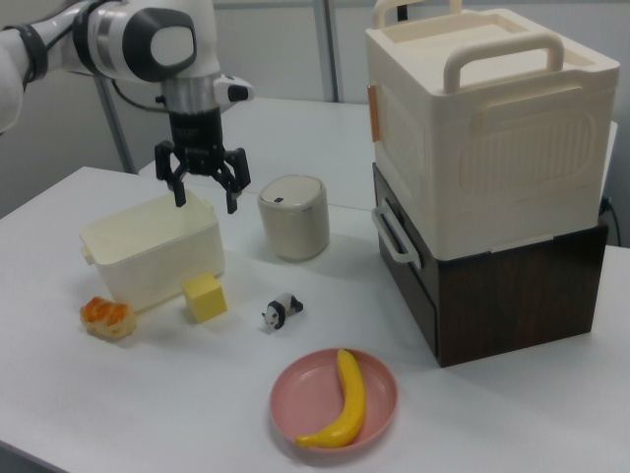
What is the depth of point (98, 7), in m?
0.757
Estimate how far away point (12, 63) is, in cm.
59.6
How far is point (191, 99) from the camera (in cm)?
83.5
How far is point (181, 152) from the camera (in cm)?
91.4
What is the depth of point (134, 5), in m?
0.737
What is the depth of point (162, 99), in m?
0.855
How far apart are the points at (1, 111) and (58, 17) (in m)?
0.240
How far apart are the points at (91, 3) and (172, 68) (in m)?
0.138
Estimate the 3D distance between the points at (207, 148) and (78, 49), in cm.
22.1
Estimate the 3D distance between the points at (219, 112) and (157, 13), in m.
0.180
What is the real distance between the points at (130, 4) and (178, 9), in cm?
6.0
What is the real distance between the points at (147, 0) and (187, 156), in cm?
23.8
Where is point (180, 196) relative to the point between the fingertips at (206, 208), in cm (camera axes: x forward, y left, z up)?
0.2, 4.2, 1.9
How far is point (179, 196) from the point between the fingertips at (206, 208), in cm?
4.7
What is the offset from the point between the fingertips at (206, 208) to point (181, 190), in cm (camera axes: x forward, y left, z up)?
0.3, 4.0, 2.9
